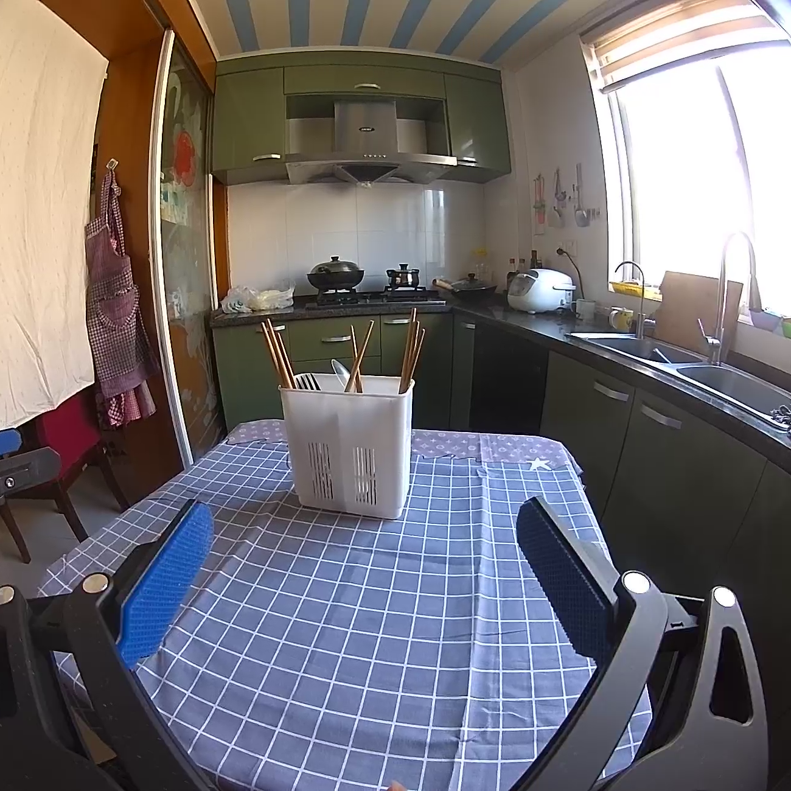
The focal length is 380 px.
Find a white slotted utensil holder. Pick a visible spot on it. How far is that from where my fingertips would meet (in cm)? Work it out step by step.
Where the fingertips would meet: pixel (363, 505), depth ≈ 12.9 cm
White slotted utensil holder: pixel (350, 448), depth ≈ 40.7 cm
Forward = object depth − fingertip depth = 40.7 − 12.9 = 27.8 cm
Right of the fingertips ≈ -1.2 cm
Down from the fingertips ≈ 1.4 cm
Distance = √(forward² + right² + down²) = √(27.8² + (-1.2)² + 1.4²) = 27.9 cm
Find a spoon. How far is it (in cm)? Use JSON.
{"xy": [341, 372], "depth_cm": 42.2}
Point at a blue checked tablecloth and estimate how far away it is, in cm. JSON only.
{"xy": [364, 609], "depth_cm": 30.4}
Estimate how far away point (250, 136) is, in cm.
161.7
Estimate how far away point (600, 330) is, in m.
1.19
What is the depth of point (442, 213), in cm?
226.7
